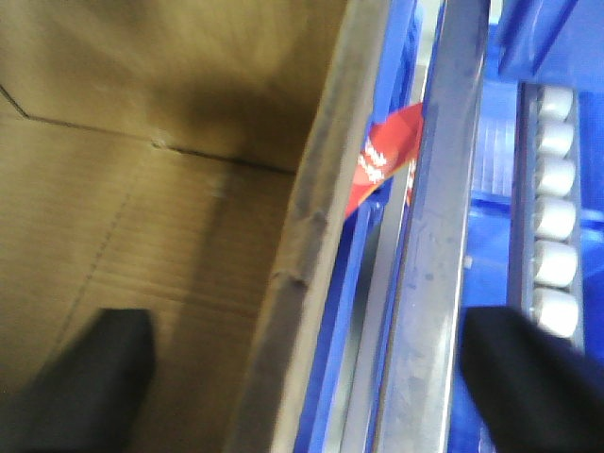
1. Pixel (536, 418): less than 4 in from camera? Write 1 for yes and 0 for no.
1
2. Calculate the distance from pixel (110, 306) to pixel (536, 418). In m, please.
~0.268 m
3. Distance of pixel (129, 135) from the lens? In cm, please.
35.8 cm.
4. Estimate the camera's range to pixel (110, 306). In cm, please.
29.3 cm, roughly.
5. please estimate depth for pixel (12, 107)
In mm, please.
It's 357 mm away.
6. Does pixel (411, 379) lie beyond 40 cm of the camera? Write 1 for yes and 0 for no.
0
